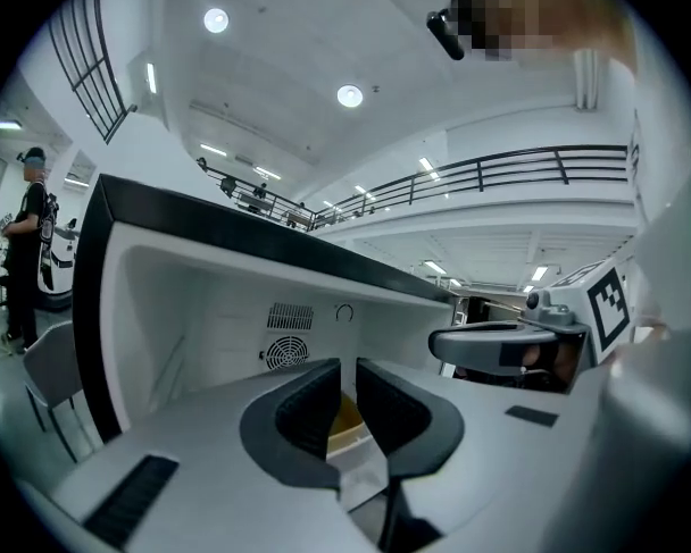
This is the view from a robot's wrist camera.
How far off is the fan vent at (285, 351) from whoever took this picture (inches)? Reply in plain English.
=> The distance from the camera to the fan vent at (285, 351) is 11.6 inches.
How far does the camera sit from the point at (275, 293) (inches)? Reply in plain English.
=> The image puts the point at (275, 293) at a depth of 11.4 inches.
What's the camera depth reading for the point at (393, 284) (inches)? Reply in plain English.
=> The point at (393, 284) is at a depth of 6.0 inches.
How far away from the viewer does the point at (347, 236) sit (inches)? Reply in plain English.
=> The image puts the point at (347, 236) at a depth of 156.1 inches.
How far does the point at (455, 383) lie from the point of view of this shot (inches)? Reply in plain English.
=> The camera is separated from the point at (455, 383) by 2.4 inches.
Camera-to-point at (192, 284) range (inches)? Reply in plain English.
=> From the lens, the point at (192, 284) is about 8.0 inches away.
